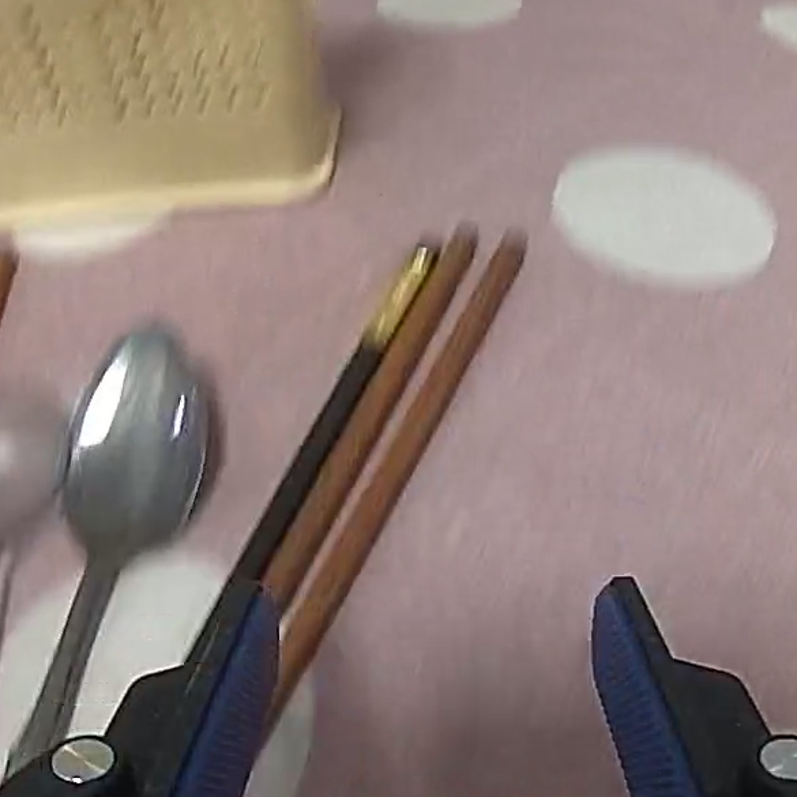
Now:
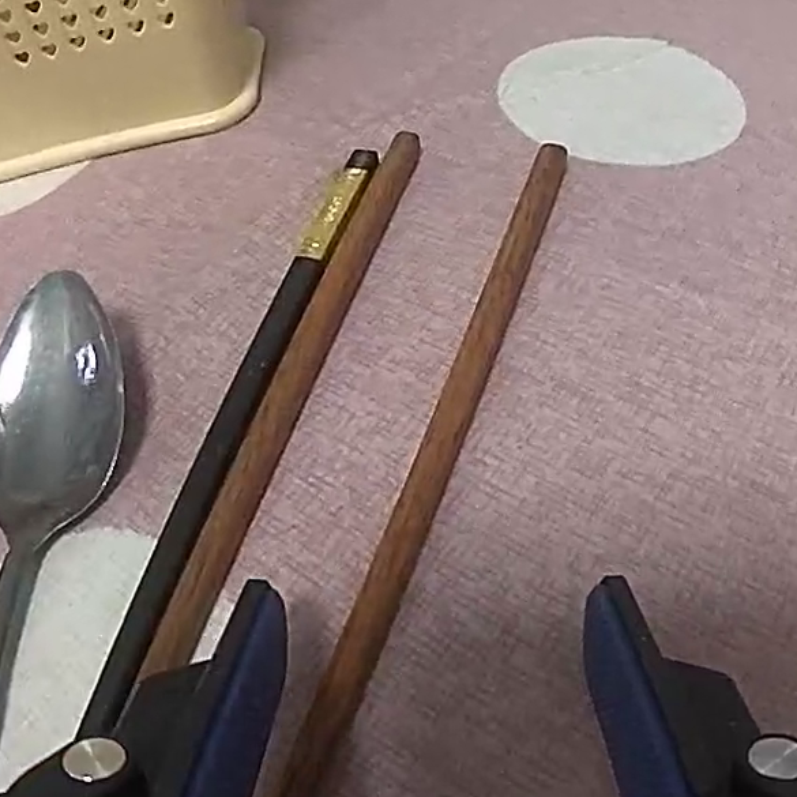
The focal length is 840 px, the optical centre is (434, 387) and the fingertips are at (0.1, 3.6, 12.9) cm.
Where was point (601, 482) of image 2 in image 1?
[615, 562]
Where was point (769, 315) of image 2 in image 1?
[775, 426]
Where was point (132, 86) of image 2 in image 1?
[218, 148]
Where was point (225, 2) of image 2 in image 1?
[312, 80]
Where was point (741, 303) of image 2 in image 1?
[752, 413]
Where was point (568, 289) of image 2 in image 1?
[601, 387]
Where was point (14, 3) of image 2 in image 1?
[120, 57]
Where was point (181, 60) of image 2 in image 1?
[268, 131]
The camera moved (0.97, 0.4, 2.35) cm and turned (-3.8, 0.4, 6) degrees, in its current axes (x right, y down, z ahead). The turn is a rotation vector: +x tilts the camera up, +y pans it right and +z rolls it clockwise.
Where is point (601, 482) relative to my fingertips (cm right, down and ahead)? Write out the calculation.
Match in image 1: (615, 562)
Lens distortion: too large to triangulate
Depth by eye ≈ 14.4 cm
Right of the camera = (x - centre x) * depth / focal length = (601 - 434) * 14.4 / 840 = 2.9 cm
Down from the camera = (y - centre y) * depth / focal length = (482 - 387) * 14.4 / 840 = 1.6 cm
Offset = (right, down, depth) - fingertips = (2.9, 1.6, 14.4) - (0.1, 3.6, 12.9) = (2.8, -2.0, 1.5) cm
Between the fingers? no
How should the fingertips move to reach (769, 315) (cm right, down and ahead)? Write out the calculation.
Match in image 1: (775, 426)
Lens distortion: too large to triangulate
Depth by eye ≈ 16.5 cm
Right of the camera ≈ 7.0 cm
Down from the camera ≈ -1.5 cm
Offset = (right, down, depth) - fingertips = (7.0, -1.5, 16.5) - (0.1, 3.6, 12.9) = (6.9, -5.1, 3.6) cm
Between the fingers? no
